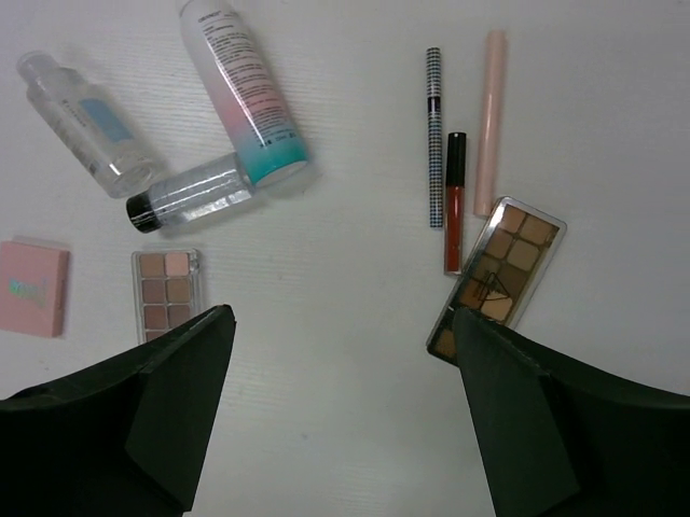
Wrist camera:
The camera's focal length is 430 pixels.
**Question:** From the fingertips, how far forward (along the gripper axis) is the bottle seen at column 266, row 140?
**Answer:** The bottle seen at column 266, row 140 is 6.2 inches ahead.

**Question:** How far away along the pointing direction is the pale pink stick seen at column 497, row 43 from the gripper fingertips?
**Answer:** Looks like 8.9 inches.

**Question:** How far past the fingertips, in the pointing direction, is the eyeshadow palette seen at column 521, row 237?
**Answer:** 5.1 inches.

**Question:** Could you work out how far sideways the hand has to go to line up with the pale pink stick?
**Answer:** Should be 4.3 inches to the right.

**Question:** What side-to-side motion aligns the claw with the eyeshadow palette seen at column 521, row 237?
**Answer:** About 5.1 inches to the right, I think.

**Question:** Where is the bottle seen at column 266, row 140 left-right relative to the gripper fingers, and how far?
**Answer:** Probably 2.0 inches to the left.

